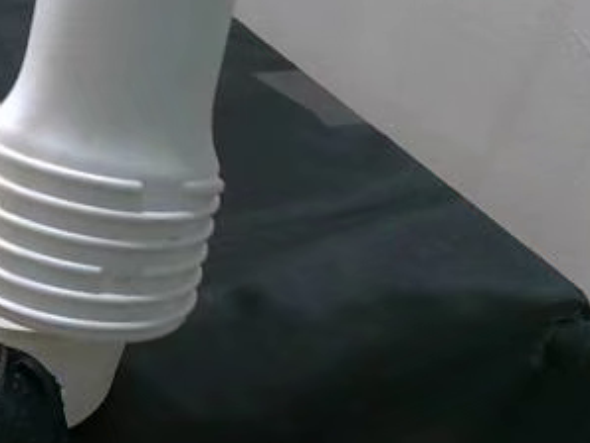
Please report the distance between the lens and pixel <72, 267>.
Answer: roughly 14.6 cm
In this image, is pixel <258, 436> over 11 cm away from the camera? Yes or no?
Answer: yes
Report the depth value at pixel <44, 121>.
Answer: roughly 14.8 cm
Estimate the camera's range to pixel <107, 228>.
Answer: roughly 14.6 cm
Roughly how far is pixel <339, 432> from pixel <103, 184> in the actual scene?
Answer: roughly 13.2 cm
